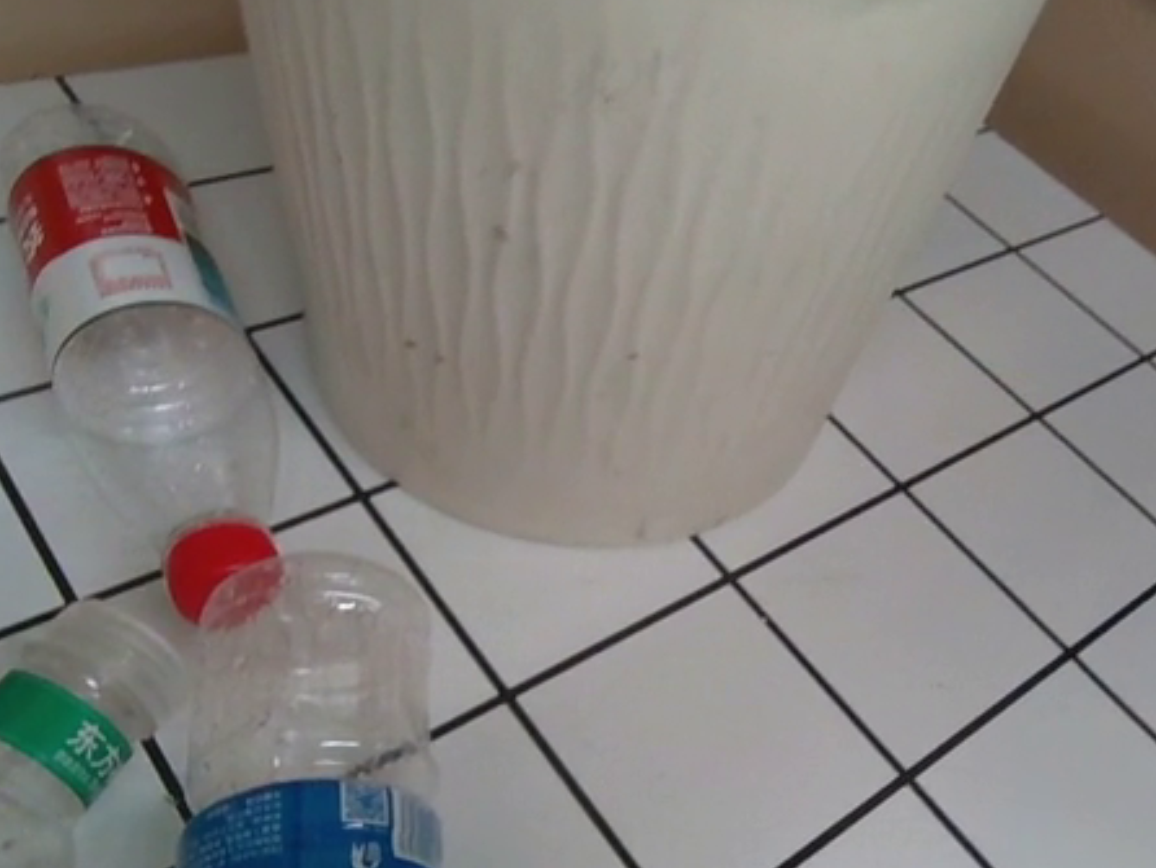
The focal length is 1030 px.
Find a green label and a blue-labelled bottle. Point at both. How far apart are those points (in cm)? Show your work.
Green label: at (27, 711), depth ≈ 25.6 cm
Blue-labelled bottle: at (314, 838), depth ≈ 23.9 cm
Offset in the image plane ≈ 8.5 cm
Depth offset = 25.6 − 23.9 = 1.7 cm
Distance = √(offset in the image plane² + depth offset²) = √(8.5² + 1.7²) = 8.7 cm
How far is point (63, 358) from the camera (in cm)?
32.9
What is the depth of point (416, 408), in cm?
33.9
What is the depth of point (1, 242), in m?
0.41
